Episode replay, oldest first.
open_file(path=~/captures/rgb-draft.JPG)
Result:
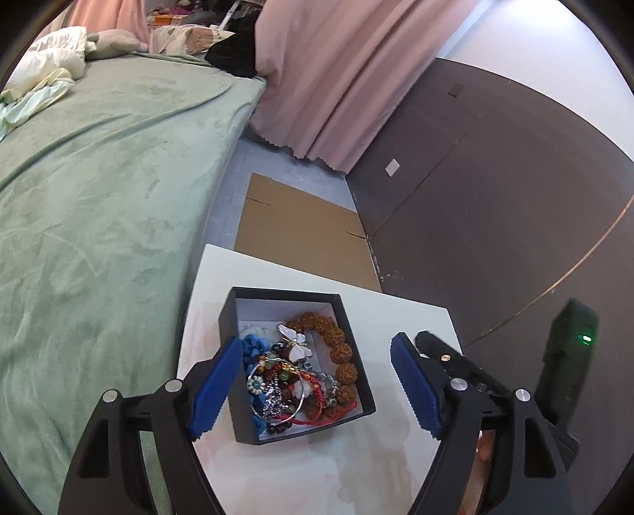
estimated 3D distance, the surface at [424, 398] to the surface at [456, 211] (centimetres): 96
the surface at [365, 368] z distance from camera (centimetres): 27
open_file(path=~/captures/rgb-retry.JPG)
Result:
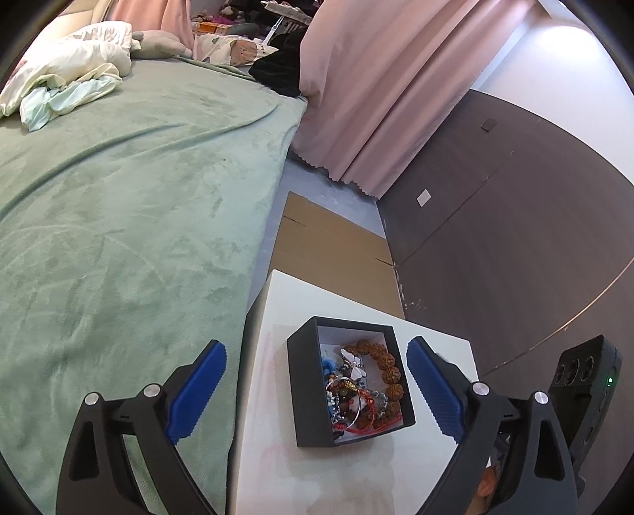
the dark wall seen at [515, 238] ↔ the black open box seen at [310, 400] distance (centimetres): 94
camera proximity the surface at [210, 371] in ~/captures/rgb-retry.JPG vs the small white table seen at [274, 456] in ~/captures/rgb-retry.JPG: surface at [210, 371] in ~/captures/rgb-retry.JPG
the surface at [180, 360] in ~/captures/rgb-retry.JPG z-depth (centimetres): 18
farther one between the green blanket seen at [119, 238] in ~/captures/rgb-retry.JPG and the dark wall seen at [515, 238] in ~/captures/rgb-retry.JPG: dark wall
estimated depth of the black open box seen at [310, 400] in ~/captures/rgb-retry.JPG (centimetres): 19
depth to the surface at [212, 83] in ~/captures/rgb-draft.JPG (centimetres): 64
